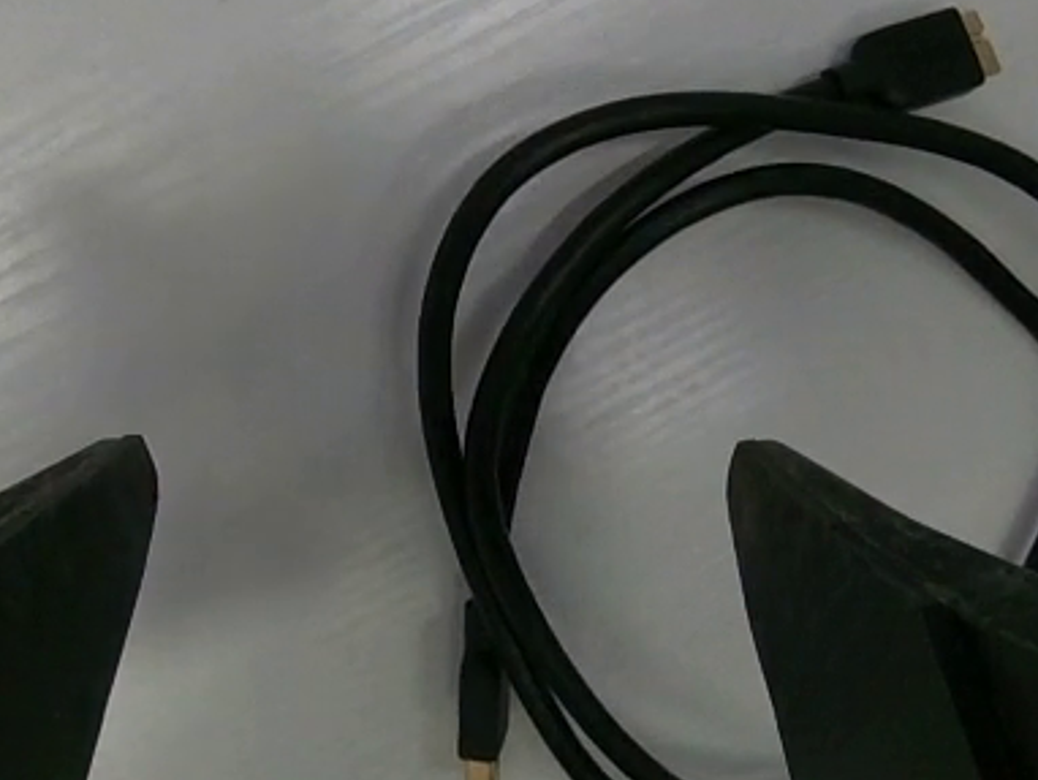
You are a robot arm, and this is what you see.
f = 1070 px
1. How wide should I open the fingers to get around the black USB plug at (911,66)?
Probably around 15 mm.
